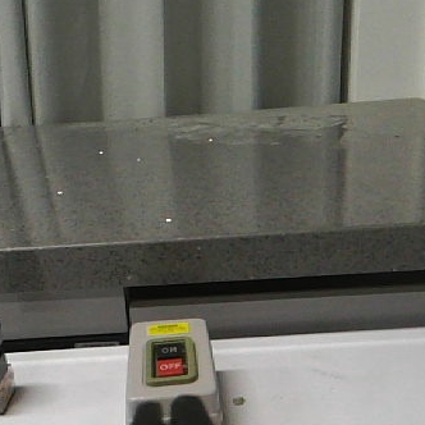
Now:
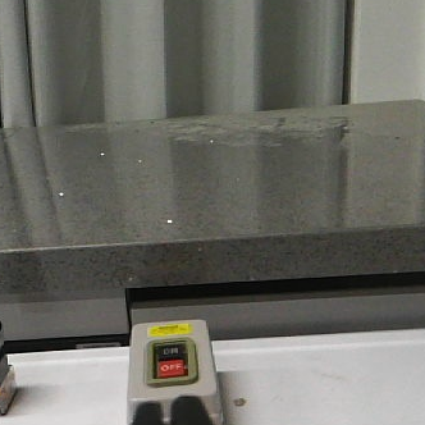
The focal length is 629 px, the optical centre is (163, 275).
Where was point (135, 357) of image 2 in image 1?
[133, 356]
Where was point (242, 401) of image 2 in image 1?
[241, 400]
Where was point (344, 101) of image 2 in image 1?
[343, 100]
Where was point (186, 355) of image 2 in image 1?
[185, 354]
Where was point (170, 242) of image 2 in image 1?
[169, 241]
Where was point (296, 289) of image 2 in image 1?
[295, 288]
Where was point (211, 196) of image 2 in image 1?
[211, 195]
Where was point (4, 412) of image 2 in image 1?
[3, 412]
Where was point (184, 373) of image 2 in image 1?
[184, 372]
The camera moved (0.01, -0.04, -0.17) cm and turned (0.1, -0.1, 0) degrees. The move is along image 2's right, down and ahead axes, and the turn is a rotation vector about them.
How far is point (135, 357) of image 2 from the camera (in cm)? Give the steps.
Same point in image 1: (133, 356)
Lens distortion: small
With the camera's turn undone = (133, 356) rotated by (-0.1, 0.1, 0) degrees = (134, 357)
Parallax in x = 134 - 135 = -1 px, too small to triangulate
Depth: about 42.5 cm
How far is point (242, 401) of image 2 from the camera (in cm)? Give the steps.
Same point in image 1: (241, 400)
Lens distortion: small
With the camera's turn undone = (241, 400) rotated by (-0.1, 0.1, 0) degrees = (242, 401)
Parallax in x = 242 - 242 = 0 px, too small to triangulate
Depth: about 45.4 cm
